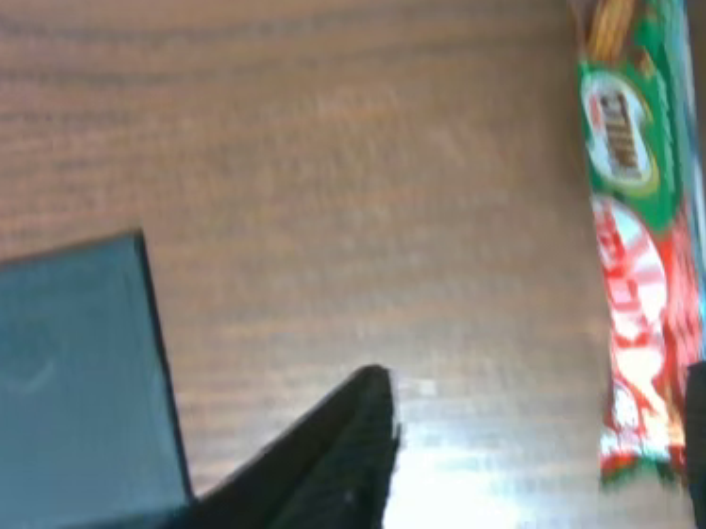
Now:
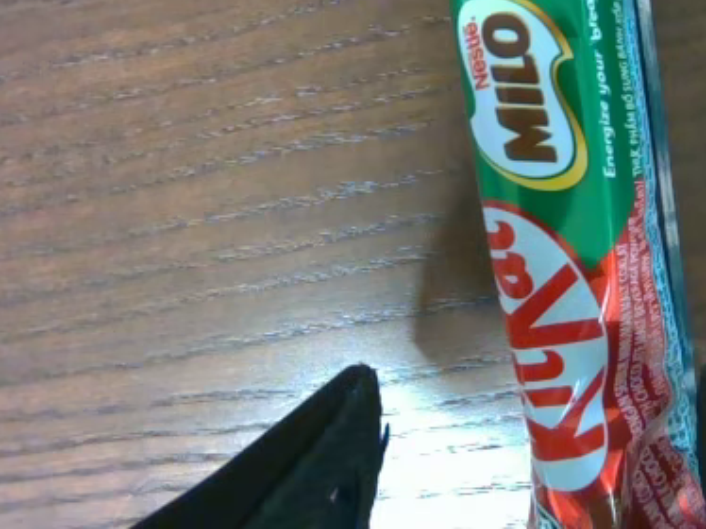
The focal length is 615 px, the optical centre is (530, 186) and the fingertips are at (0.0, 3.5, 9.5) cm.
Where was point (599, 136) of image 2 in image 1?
[666, 166]
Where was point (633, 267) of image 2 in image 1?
[681, 242]
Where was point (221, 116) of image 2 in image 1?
[410, 144]
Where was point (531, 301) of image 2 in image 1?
[622, 260]
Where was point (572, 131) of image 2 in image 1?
[650, 161]
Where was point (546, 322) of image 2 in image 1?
[630, 271]
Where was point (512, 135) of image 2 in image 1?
[615, 160]
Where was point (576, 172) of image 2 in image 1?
[652, 185]
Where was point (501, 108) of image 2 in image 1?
[609, 143]
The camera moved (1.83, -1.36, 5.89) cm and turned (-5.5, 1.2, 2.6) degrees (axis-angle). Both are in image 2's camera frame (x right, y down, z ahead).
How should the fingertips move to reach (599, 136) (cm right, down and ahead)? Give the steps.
In image 1: (666, 166)
Lens distortion: small
Corrected for the turn = (666, 166) rotated by (5.5, -1.2, -2.6) degrees = (651, 101)
Shift in x = 651 − 599 = 52 px
Pixels from centre = 651 − 530 = 121 px
Depth = (focal length × move right − pixels from centre × move ahead) / shift = (615 × 1.83 − 121 × 5.89) / 52 = (1125.45 − 712.69) / 52 = 412.76 / 52 = 7.9 cm
Right of the camera = (x − centre x) × depth / focal length = (599 − 530) × 7.9 / 615 = 0.9 cm
Down from the camera = (y − centre y) × depth / focal length = (136 − 186) × 7.9 / 615 = -0.6 cm
From the fingertips = (right, down, depth) − fingertips = (0.9, -0.6, 7.9) − (0.0, 3.5, 9.5) = (0.9, -4.1, -1.6) cm
Between the fingers? no
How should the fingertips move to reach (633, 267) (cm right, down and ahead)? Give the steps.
In image 1: (681, 242)
Lens distortion: small
Corrected for the turn = (681, 242) rotated by (5.5, -1.2, -2.6) degrees = (668, 176)
Shift in y = 176 − 267 = -91 px
Pixels from centre = 176 − 186 = -10 px
Depth = (focal length × move down − pixels from centre × move ahead) / shift = (615 × (-1.36) − (-10) × 5.89) / (-91) = (-836.4 − (-58.9)) / (-91) = -777.5 / (-91) = 8.5 cm
Right of the camera = (x − centre x) × depth / focal length = (633 − 530) × 8.5 / 615 = 1.4 cm
Down from the camera = (y − centre y) × depth / focal length = (267 − 186) × 8.5 / 615 = 1.1 cm
From the fingertips = (right, down, depth) − fingertips = (1.4, 1.1, 8.5) − (0.0, 3.5, 9.5) = (1.4, -2.4, -1.0) cm
Between the fingers? no
